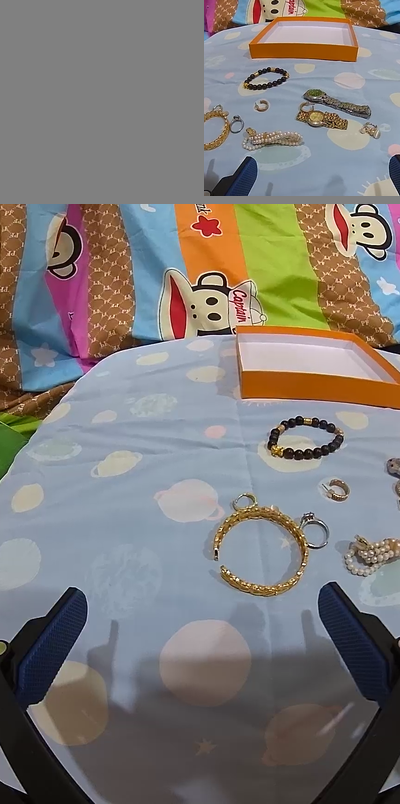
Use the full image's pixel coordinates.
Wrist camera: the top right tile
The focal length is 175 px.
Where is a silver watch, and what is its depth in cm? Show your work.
Location: (337, 101)
Edge pixels: (305, 93), (370, 113)
Span in the image = √((370 − 305)² + (113 − 93)²) = 68 px
Physical span ≈ 9.2 cm
Depth = focal length × physical span / span in the image = 175 × 9.2 / 68 = 23.7 cm
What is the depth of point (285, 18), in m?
0.443
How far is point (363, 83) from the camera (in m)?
0.267
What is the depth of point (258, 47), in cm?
30.0
